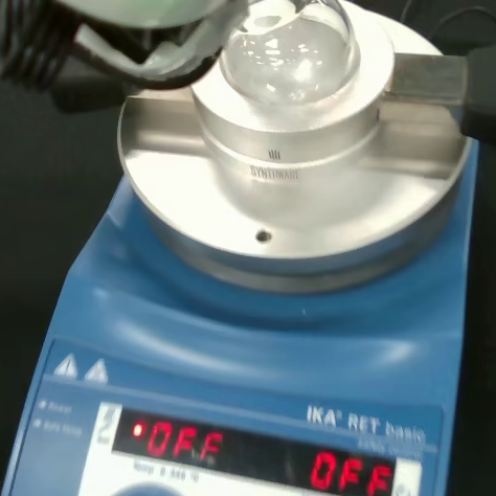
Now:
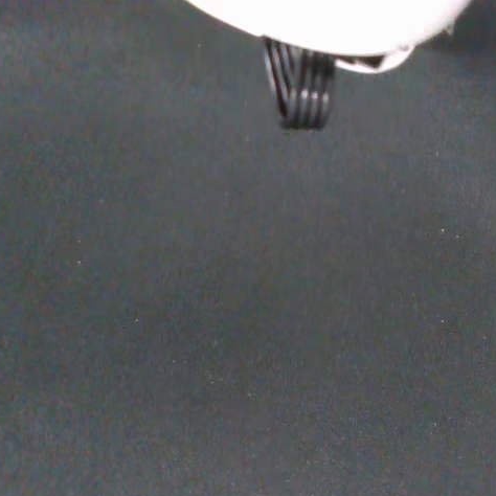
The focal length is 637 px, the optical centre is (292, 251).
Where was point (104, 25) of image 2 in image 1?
out of view
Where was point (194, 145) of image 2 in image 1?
out of view
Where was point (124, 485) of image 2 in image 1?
out of view
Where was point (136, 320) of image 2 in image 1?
out of view
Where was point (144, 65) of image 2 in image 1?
out of view
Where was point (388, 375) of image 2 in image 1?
out of view
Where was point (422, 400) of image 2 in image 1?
out of view
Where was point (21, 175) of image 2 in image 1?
out of view
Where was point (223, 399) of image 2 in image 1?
out of view
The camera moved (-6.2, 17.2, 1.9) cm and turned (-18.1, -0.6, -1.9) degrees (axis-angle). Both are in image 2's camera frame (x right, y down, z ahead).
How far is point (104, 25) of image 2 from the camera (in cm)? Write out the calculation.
In image 1: out of view, so can't triangulate
Estimated depth ≈ 25.3 cm
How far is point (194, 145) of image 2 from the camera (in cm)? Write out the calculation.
In image 1: out of view, so can't triangulate
Estimated depth ≈ 24.0 cm
